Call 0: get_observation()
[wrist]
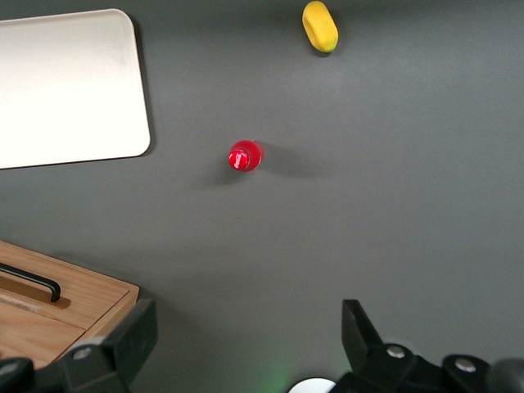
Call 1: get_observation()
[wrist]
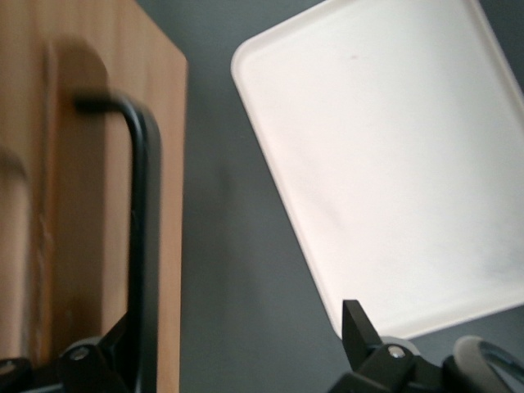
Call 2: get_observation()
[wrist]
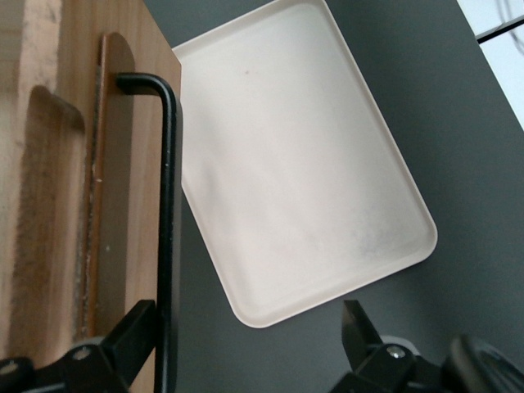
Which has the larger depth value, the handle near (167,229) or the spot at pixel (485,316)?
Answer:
The spot at pixel (485,316)
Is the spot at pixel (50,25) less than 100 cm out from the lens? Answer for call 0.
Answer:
Yes
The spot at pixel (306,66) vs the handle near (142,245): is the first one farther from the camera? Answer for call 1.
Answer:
Yes
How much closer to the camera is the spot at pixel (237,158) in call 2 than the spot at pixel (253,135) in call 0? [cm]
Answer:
19.3 cm
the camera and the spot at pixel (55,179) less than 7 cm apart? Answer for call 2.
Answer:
No
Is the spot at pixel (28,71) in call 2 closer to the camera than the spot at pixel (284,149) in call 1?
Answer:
Yes
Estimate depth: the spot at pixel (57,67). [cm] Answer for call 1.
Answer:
12.2 cm
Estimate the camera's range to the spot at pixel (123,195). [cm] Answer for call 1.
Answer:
15.7 cm
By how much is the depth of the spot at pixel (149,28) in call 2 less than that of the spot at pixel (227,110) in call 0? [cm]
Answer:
40.5 cm
